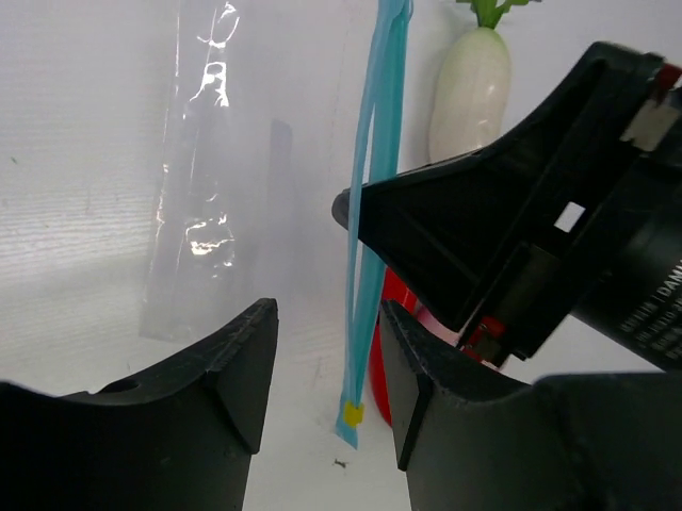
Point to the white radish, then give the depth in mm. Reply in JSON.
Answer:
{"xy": [469, 92], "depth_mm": 321}

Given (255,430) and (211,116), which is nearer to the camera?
(255,430)

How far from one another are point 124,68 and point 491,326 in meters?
0.289

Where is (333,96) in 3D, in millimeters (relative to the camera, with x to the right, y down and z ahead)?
(-9, -132, 332)

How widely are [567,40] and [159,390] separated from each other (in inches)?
19.20

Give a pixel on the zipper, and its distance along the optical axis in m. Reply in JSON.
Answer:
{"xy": [378, 160], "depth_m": 0.172}

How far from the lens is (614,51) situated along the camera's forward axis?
10.0cm

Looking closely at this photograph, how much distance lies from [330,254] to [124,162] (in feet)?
0.532

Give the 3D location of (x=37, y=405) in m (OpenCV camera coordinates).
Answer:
(-0.029, 0.014, 0.039)

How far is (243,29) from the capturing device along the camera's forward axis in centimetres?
30.7

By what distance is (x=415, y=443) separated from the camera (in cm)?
8.7

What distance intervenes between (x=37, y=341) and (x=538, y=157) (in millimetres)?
309

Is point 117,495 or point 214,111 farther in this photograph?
point 214,111

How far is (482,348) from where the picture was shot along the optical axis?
0.453 ft

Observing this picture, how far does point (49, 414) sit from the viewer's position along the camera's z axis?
40 mm

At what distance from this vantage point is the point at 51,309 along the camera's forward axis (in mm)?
272

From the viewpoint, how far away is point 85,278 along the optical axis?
278 millimetres

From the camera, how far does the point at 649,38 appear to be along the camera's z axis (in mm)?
447

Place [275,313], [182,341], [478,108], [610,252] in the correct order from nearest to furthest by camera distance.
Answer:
1. [610,252]
2. [275,313]
3. [182,341]
4. [478,108]
